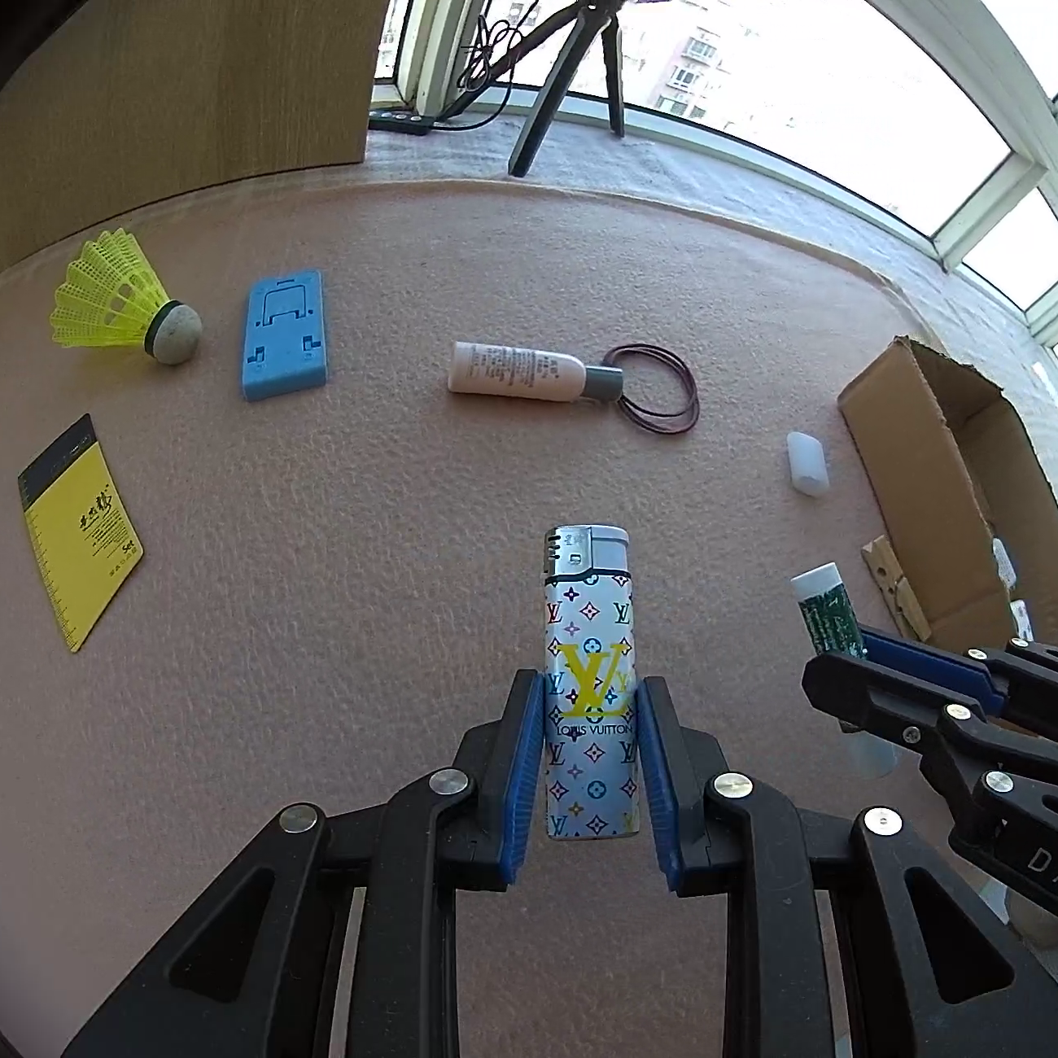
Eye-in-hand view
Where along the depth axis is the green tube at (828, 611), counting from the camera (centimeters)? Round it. 13
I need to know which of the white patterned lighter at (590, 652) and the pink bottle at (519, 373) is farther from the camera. pink bottle
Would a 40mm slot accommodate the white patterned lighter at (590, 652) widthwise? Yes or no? Yes
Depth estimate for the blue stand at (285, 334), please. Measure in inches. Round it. 7
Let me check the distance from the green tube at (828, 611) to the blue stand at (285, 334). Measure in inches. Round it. 9
